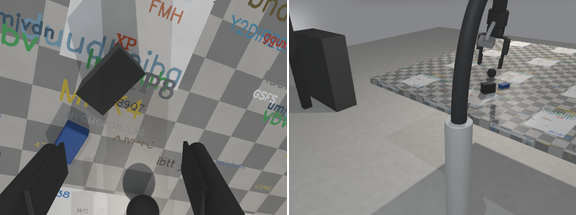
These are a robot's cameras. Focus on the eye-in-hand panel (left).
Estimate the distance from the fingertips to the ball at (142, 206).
About 152 millimetres

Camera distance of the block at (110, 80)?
About 168 millimetres

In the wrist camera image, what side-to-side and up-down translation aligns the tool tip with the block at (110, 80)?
Left: 15 millimetres, then up: 37 millimetres

